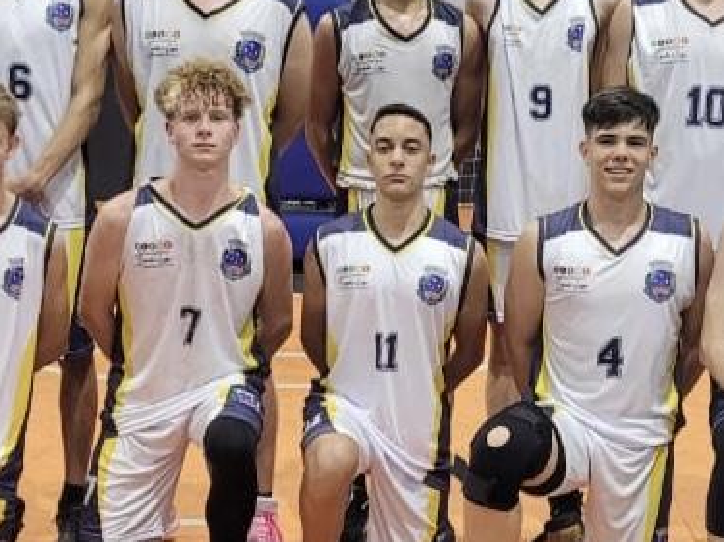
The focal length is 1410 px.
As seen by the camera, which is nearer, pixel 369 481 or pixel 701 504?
pixel 369 481

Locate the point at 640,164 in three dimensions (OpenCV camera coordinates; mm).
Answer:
(749, -286, 3799)

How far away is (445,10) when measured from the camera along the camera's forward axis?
457cm

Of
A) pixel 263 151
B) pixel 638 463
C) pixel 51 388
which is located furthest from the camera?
pixel 51 388

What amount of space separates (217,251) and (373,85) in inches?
34.5

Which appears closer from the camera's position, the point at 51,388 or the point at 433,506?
the point at 433,506

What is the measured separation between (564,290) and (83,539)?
1.53m

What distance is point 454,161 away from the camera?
4.68 metres

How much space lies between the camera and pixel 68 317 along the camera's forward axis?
4120 mm

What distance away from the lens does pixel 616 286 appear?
3859mm

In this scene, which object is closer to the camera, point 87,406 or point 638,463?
point 638,463

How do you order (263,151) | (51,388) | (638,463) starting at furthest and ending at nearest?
(51,388) → (263,151) → (638,463)

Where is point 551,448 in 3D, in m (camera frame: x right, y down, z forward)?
(0.50, 0.47, 3.69)

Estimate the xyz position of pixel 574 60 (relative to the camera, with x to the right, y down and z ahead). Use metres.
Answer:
(0.68, -0.68, 4.54)

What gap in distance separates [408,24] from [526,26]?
0.38m

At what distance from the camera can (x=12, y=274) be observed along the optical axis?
3950mm

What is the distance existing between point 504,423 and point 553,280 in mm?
478

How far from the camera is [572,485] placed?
3801 mm

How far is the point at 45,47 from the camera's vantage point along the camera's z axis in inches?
174

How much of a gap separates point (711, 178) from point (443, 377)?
3.82 feet

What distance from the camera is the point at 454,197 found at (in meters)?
4.81

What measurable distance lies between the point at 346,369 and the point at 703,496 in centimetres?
184

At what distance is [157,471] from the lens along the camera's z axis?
3.98 metres
